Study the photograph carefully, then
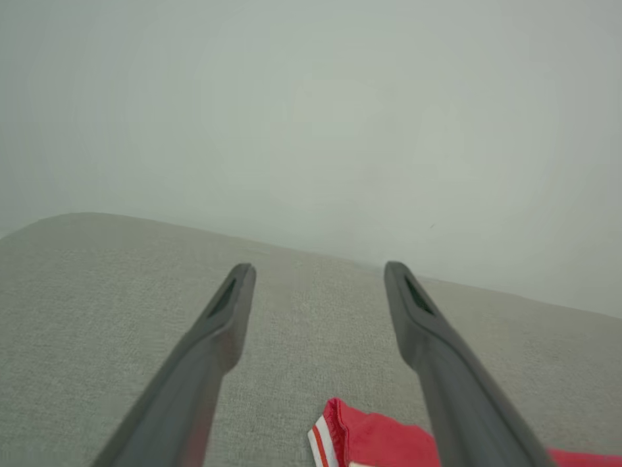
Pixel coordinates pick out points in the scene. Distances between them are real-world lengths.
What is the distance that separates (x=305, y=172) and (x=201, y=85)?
26.0 cm

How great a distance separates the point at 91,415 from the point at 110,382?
0.025 meters

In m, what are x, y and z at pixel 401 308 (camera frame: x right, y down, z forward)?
(0.023, 0.020, 0.085)

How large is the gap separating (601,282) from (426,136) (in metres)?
0.629

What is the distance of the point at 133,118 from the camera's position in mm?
630

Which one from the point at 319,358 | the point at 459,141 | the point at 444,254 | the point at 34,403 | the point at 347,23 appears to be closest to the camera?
the point at 34,403

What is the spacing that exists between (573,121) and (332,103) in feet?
1.615

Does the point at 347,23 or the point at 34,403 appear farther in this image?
the point at 347,23

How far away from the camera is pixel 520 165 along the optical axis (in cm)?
67.5

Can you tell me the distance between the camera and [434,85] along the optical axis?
0.609 meters

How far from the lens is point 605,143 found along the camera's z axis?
0.654 metres

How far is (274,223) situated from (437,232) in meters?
0.372

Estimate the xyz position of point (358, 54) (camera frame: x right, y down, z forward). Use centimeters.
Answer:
(8.5, -32.9, 58.5)

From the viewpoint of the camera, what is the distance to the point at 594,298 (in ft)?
2.751

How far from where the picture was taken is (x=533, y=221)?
2.409 feet

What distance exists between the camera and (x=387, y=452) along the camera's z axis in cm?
21.2

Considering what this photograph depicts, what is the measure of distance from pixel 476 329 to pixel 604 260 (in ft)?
2.170

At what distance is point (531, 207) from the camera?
0.719 metres

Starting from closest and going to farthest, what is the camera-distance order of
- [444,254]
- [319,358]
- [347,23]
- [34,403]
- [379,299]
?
[34,403]
[319,358]
[379,299]
[347,23]
[444,254]

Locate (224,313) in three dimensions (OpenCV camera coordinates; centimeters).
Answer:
(-2.2, 2.0, 8.1)

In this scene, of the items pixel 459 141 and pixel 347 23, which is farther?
pixel 459 141

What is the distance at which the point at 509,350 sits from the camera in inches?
14.31

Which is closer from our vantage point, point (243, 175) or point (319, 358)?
point (319, 358)
